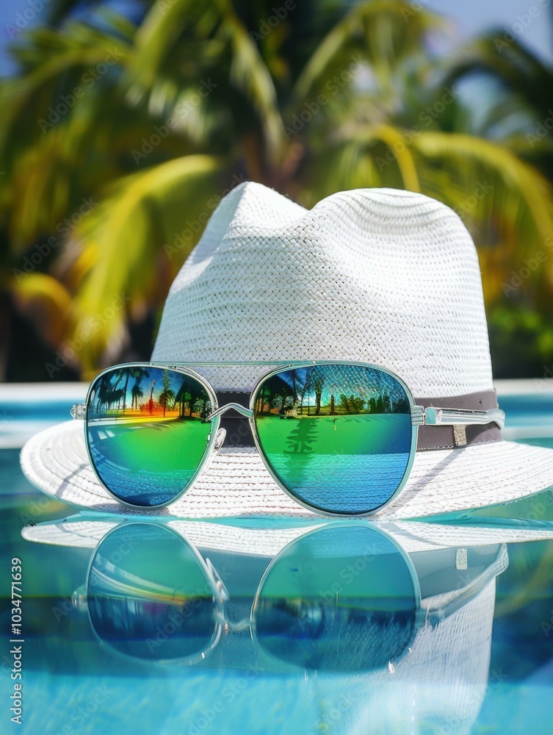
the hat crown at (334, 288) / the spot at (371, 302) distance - 0.017 meters
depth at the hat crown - 0.456 meters
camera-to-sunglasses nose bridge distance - 0.432 meters
